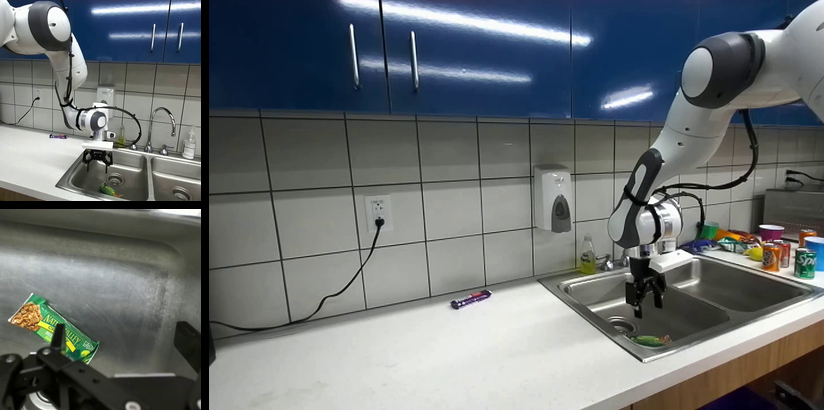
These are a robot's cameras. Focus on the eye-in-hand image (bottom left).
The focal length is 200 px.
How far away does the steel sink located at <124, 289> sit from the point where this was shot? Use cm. About 30.5cm.
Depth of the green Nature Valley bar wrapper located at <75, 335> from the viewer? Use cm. About 29.6cm.
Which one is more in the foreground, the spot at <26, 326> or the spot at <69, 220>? The spot at <69, 220>.
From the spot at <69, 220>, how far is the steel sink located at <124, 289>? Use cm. About 13.1cm.
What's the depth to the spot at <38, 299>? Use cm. About 28.3cm.
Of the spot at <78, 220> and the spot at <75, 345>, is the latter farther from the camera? Yes.
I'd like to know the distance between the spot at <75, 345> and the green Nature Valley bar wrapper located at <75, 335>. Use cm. About 1.4cm.
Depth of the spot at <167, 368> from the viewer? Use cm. About 32.5cm.
